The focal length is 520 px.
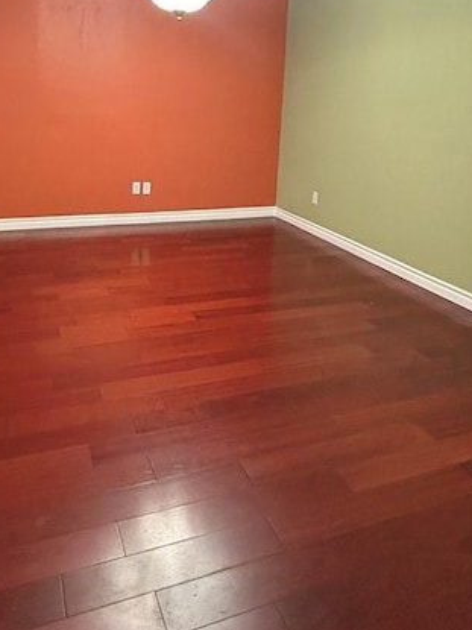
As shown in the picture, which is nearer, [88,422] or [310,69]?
[88,422]

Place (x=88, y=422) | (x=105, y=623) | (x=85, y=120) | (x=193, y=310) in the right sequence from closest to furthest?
(x=105, y=623) < (x=88, y=422) < (x=193, y=310) < (x=85, y=120)

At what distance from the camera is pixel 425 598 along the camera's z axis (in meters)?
1.65

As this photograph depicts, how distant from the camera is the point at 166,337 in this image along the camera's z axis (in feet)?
9.44

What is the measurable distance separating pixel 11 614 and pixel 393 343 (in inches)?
85.8

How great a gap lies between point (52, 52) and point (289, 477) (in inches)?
153

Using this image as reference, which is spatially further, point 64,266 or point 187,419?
point 64,266

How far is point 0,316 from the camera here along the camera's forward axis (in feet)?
9.76

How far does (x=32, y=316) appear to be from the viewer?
3.00m

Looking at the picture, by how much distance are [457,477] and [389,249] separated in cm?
229

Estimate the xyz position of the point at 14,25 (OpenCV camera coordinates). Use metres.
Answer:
(-1.88, -2.45, 3.81)

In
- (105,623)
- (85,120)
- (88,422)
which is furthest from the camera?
(85,120)

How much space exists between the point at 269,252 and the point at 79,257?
156 cm

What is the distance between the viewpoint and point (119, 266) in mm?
3847

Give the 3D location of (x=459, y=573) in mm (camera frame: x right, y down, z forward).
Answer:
(621, 686, 1733)

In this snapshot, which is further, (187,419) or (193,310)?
(193,310)

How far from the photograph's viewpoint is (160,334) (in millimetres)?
2906

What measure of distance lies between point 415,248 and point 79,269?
2.45 meters

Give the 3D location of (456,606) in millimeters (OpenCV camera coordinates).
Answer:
(571, 726, 1636)

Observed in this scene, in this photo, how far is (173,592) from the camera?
1.60 meters

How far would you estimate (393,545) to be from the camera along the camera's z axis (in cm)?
180

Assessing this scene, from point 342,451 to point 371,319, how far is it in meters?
1.30

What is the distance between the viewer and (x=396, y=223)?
3.94 metres
